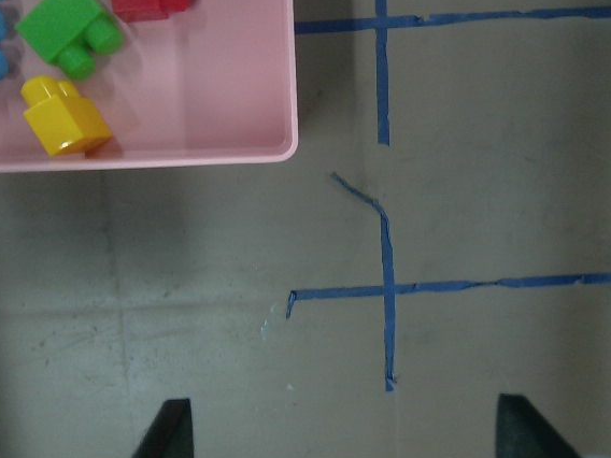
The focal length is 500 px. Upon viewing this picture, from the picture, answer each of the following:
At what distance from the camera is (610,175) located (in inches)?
17.79

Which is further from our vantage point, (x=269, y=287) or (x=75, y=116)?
(x=269, y=287)

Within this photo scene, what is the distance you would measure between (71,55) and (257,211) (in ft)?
0.647

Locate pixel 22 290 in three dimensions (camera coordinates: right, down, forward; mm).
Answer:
(-264, 58, 465)

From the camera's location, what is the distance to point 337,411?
19.18 inches

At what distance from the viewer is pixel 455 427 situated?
1.612 ft

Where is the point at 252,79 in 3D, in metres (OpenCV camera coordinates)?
(-0.046, -0.130, 0.434)

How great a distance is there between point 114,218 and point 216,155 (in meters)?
0.121

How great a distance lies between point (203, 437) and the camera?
490mm

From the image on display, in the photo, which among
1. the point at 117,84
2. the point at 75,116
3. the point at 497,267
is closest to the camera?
the point at 75,116

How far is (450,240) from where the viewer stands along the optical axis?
461 millimetres

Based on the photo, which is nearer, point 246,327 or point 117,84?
point 117,84

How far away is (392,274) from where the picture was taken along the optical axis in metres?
0.466

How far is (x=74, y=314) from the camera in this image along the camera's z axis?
1.538 feet

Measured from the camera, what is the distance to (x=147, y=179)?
44.9cm

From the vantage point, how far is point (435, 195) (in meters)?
0.454

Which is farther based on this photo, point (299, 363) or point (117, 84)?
point (299, 363)

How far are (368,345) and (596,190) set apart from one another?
252 mm

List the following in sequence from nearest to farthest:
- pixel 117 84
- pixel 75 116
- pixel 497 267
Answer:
1. pixel 75 116
2. pixel 117 84
3. pixel 497 267

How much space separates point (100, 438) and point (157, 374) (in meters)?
0.089

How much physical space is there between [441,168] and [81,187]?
324mm

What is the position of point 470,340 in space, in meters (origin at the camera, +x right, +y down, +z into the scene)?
(0.157, 0.106, 0.477)

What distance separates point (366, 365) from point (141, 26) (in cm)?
36.6
